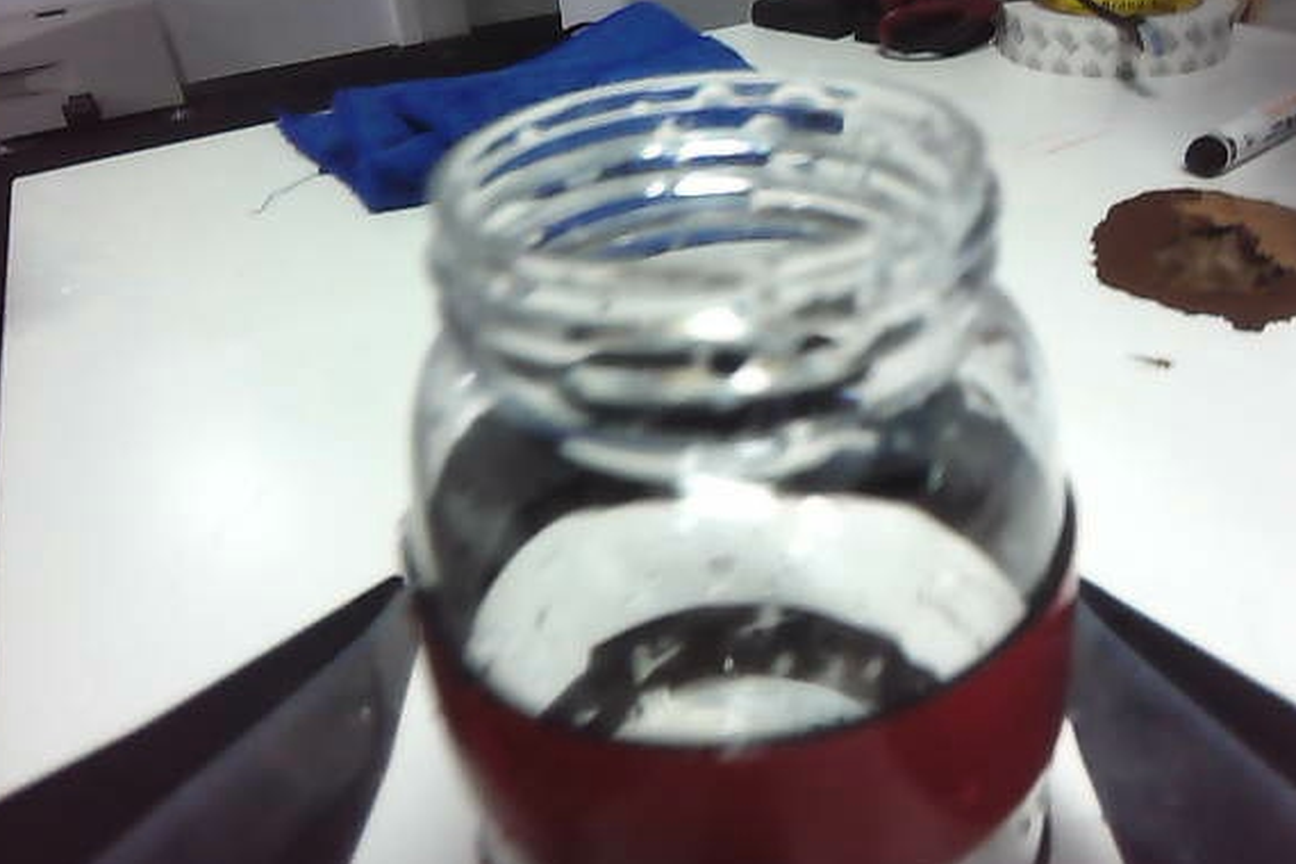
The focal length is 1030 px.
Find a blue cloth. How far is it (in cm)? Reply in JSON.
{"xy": [383, 137], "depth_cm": 45.2}
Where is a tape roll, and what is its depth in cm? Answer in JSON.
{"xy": [1053, 35], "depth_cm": 53.2}
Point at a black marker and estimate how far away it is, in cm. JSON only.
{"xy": [1267, 126], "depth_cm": 41.5}
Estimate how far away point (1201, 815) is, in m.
0.068
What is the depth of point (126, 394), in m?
0.318
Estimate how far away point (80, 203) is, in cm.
46.5
